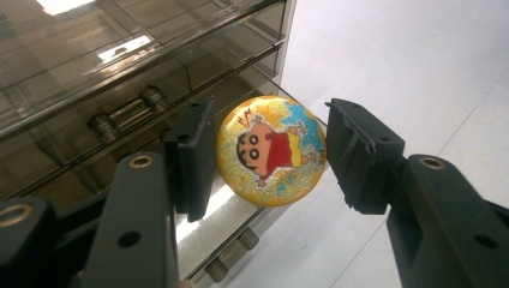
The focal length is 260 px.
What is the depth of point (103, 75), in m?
0.106
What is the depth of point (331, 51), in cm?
28.5
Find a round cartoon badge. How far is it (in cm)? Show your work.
Location: (270, 138)
Edge pixels: (271, 96), (271, 205)
Size in the image = 205 − 96 = 109 px
Real size ≈ 4.4 cm
Depth = focal length × real size / size in the image = 260 × 4.4 / 109 = 10.5 cm
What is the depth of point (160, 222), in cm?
5.6
